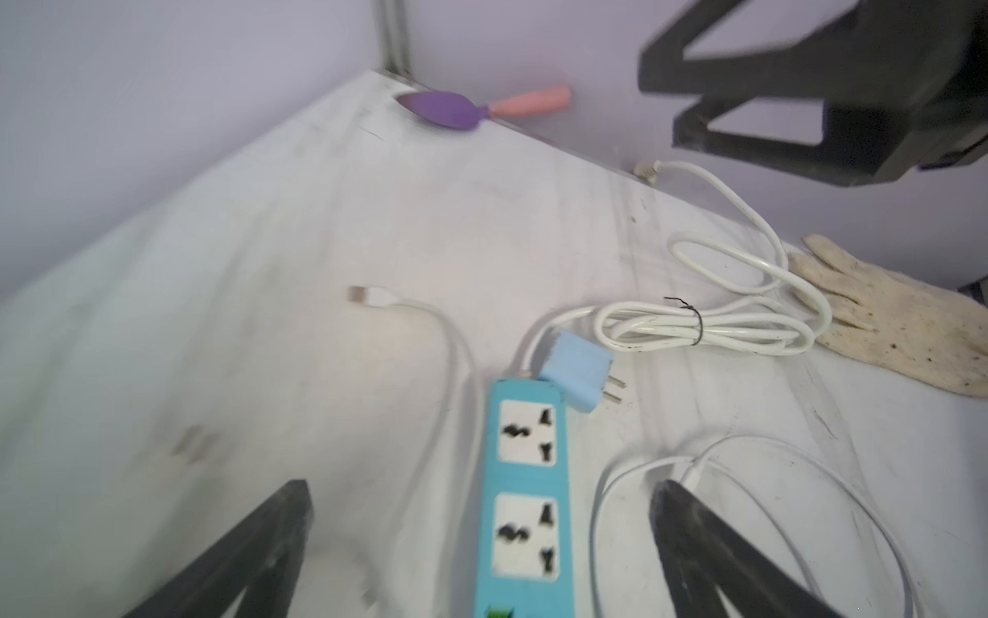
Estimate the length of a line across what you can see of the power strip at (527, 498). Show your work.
Real size ≈ 5.2 cm
Endpoints: (481, 498), (569, 498)
Size in the image = 569 - 481 = 88 px
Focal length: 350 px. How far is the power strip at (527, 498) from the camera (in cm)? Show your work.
Depth = focal length × real size / size in the image = 350 × 5.2 / 88 = 20.7 cm
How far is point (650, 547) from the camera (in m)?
0.22
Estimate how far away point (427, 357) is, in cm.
27.3
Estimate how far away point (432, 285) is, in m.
0.31
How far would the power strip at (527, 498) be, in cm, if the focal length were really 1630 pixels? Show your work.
Depth = focal length × real size / size in the image = 1630 × 5.2 / 88 = 96.3 cm
